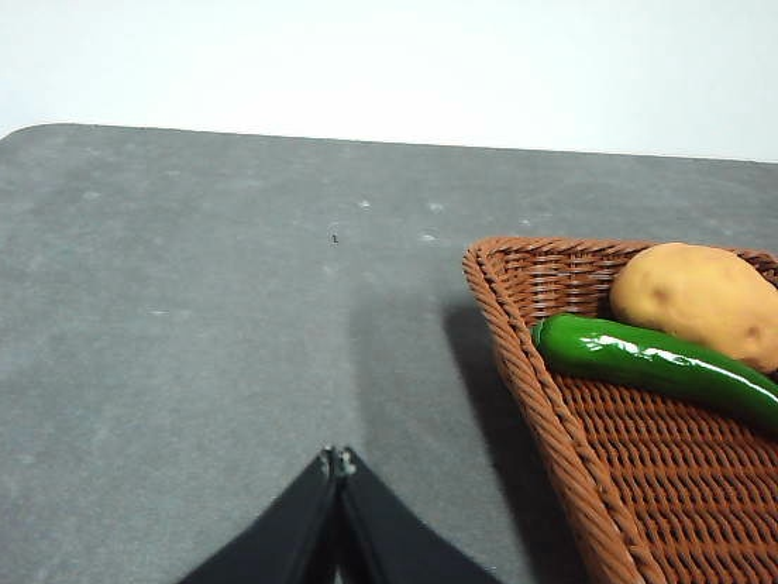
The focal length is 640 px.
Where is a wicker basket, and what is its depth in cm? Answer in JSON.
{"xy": [667, 485], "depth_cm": 28.2}
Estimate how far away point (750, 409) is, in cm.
30.9
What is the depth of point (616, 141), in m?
0.751
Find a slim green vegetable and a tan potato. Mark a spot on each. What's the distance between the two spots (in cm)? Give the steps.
Slim green vegetable: at (578, 346), depth ≈ 33.4 cm
Tan potato: at (701, 295), depth ≈ 32.3 cm
Gap across the image ≈ 6.2 cm
Depth gap = 33.4 - 32.3 = 1.1 cm
Straight-line distance = sqrt(gap across the image^2 + depth gap^2) = sqrt(6.2^2 + 1.1^2) = 6.3 cm
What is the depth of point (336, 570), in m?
0.121
